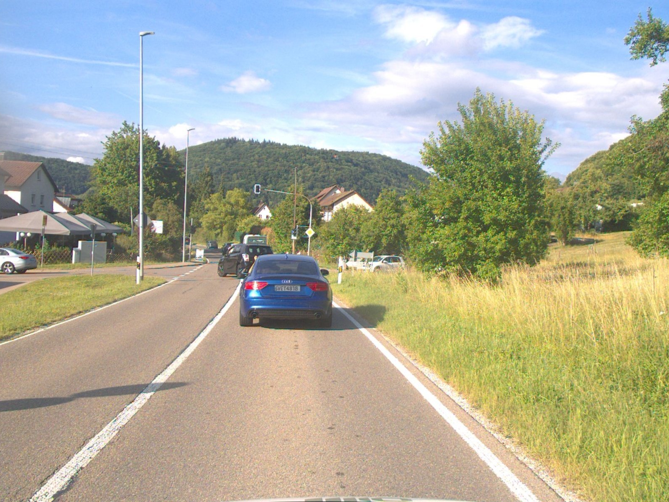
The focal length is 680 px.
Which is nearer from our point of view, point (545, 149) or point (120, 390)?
point (120, 390)

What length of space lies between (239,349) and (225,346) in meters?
0.32

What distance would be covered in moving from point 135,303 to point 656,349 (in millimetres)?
13664

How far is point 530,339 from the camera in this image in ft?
35.1

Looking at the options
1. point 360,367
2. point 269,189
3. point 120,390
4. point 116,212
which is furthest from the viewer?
point 116,212

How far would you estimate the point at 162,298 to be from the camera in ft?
64.8

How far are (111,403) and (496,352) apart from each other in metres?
5.04

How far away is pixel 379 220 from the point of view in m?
54.8

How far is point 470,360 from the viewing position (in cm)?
865

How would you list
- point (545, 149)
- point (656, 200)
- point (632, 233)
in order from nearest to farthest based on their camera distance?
point (656, 200) → point (632, 233) → point (545, 149)

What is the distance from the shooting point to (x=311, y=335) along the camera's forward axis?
12033mm

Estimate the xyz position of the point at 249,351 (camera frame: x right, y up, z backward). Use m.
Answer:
(-1.27, -1.43, -10.05)

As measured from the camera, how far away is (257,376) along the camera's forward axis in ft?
26.8

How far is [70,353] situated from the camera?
31.6 feet

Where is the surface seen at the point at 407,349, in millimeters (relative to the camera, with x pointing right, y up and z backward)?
(1156, -1470, -10662)

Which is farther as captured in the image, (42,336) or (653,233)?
(653,233)

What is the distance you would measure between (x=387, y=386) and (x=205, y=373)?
224 cm

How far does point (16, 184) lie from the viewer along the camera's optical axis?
7108cm

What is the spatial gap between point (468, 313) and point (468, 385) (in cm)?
676

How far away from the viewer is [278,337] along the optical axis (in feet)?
38.2

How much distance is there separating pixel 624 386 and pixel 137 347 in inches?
265

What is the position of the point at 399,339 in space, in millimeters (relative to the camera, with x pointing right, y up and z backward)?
(1112, -1445, -11618)
